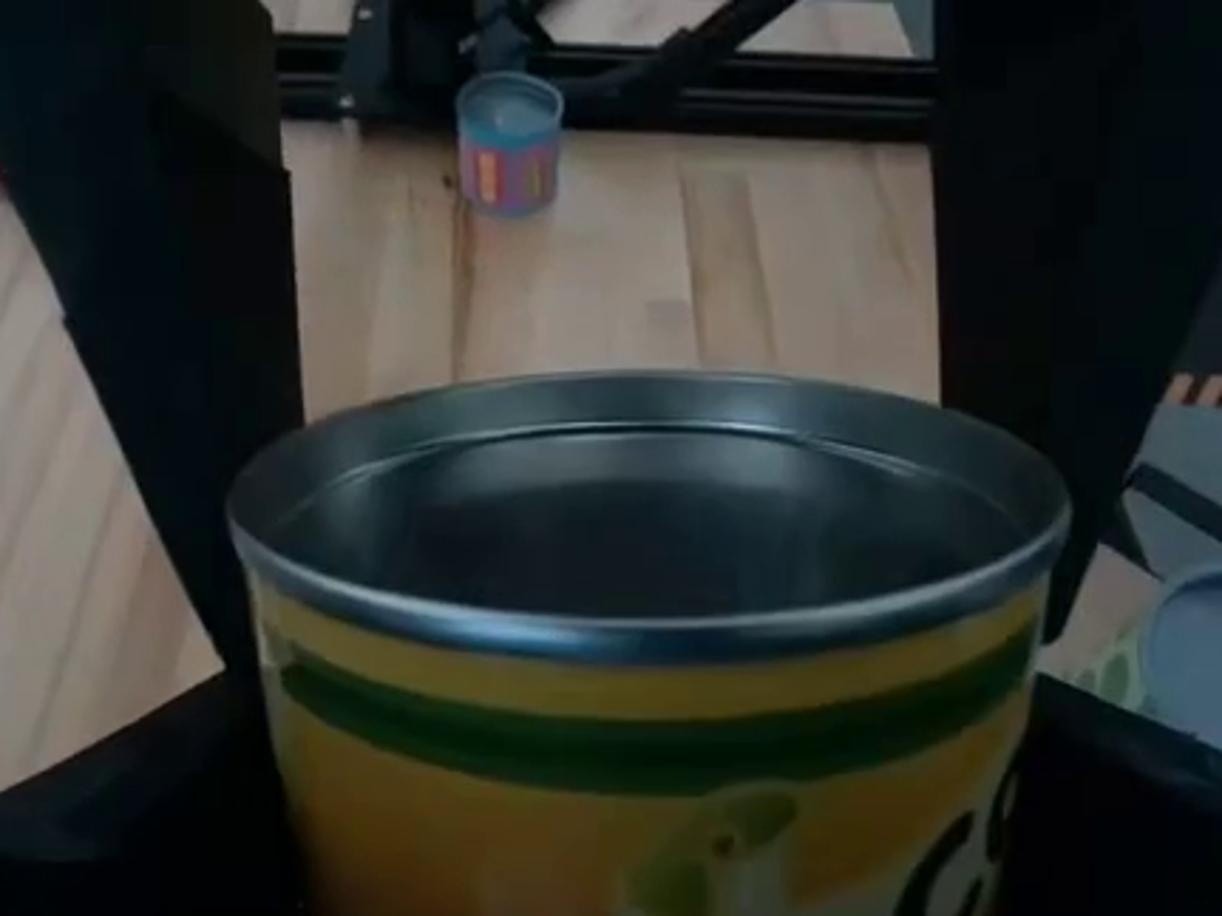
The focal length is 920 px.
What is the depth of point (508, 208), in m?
0.574
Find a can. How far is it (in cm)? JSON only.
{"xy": [537, 679], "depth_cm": 5.9}
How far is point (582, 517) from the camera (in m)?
0.109
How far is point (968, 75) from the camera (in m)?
0.097
